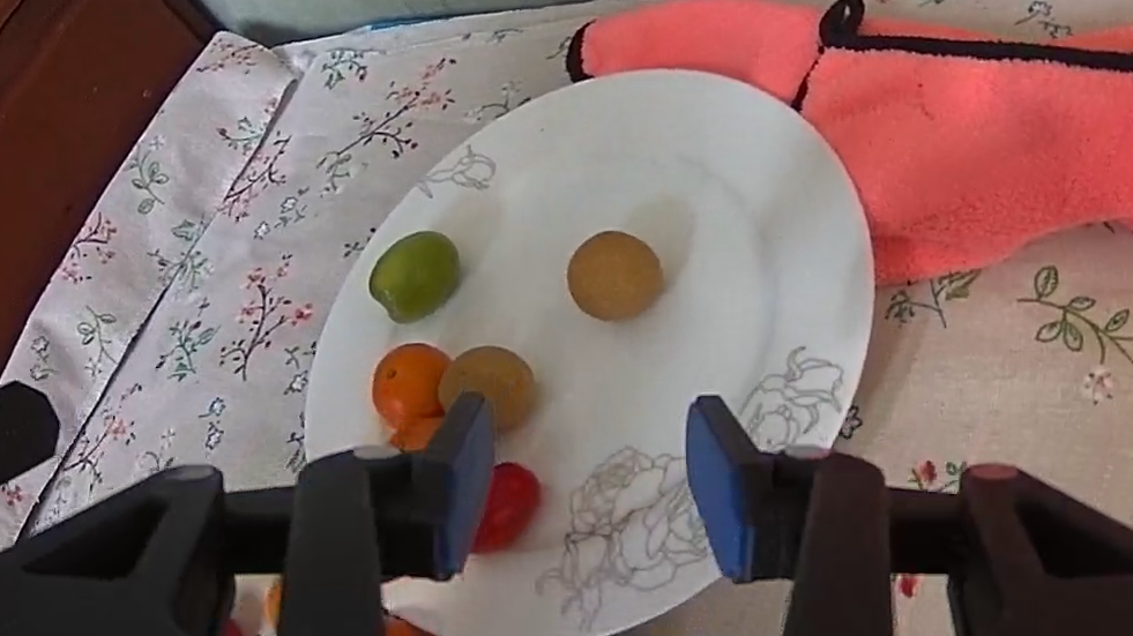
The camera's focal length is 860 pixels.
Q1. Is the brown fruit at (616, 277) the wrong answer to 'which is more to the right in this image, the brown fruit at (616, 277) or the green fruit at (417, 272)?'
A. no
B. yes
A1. A.

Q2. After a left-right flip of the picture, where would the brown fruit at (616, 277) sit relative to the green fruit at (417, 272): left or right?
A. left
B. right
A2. A.

